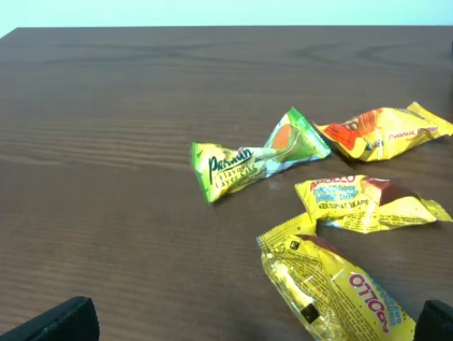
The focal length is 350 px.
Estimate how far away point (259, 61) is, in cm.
48.0
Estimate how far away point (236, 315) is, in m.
0.233
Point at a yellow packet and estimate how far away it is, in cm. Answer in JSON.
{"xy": [354, 318], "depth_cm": 19.9}
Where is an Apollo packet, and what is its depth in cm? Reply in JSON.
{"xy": [385, 130], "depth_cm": 31.2}
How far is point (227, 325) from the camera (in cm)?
22.9
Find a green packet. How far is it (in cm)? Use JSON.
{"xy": [228, 168], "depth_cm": 29.3}
